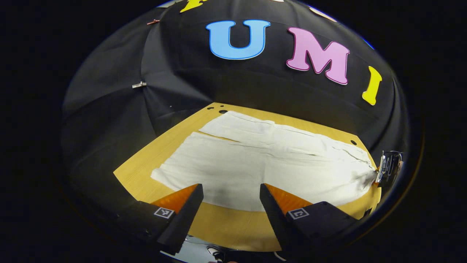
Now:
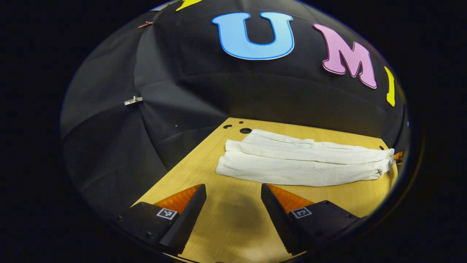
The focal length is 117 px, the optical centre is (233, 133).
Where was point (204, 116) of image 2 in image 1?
[195, 100]
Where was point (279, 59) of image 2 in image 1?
[251, 59]
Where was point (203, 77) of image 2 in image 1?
[195, 70]
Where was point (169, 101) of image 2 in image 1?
[167, 87]
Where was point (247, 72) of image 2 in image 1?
[228, 68]
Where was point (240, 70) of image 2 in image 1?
[223, 66]
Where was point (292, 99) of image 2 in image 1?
[261, 89]
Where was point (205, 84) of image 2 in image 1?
[197, 75]
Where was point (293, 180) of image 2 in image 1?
[244, 140]
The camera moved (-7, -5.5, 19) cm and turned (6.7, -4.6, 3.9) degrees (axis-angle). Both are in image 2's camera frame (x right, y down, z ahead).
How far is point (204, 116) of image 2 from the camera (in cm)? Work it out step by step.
Match in image 1: (195, 100)
Lens distortion: too large to triangulate
Depth by eye ≈ 70.1 cm
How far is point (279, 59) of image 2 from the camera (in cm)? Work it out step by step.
Match in image 1: (251, 59)
Lens distortion: too large to triangulate
Depth by eye ≈ 35.5 cm
